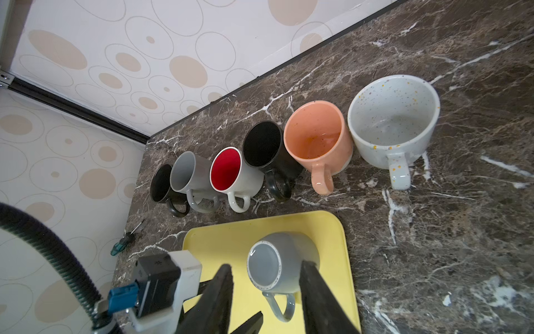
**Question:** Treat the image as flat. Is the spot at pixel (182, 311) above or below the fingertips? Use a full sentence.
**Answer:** The spot at pixel (182, 311) appears below the fingertips in the image.

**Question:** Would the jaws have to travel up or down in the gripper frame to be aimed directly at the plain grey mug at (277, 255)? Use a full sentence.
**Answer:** In the gripper's frame, the vertical direction toward the plain grey mug at (277, 255) is down.

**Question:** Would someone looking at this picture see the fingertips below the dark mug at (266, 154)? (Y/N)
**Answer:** Y.

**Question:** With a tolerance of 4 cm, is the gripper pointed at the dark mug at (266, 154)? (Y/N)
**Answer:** N

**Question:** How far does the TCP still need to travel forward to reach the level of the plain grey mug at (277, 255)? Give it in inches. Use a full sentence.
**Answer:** Along where the gripper points, the separation between its tips and the plain grey mug at (277, 255) is 4 in.

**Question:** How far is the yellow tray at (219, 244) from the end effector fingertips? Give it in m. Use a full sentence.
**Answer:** Measured at the fingertips, my distance to the yellow tray at (219, 244) is 0.35 m.

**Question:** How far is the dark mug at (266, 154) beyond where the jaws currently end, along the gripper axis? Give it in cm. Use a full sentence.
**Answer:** Only counting the approach direction, the dark mug at (266, 154) is forward of the fingertip plane by 28 cm.

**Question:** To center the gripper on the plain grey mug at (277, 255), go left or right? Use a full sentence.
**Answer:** The plain grey mug at (277, 255) is positioned to the gripper's right.

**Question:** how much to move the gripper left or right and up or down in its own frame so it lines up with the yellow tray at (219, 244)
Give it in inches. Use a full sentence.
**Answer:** Aligning the claw with the yellow tray at (219, 244) in the tool frame takes 4 in left and 10 in down.

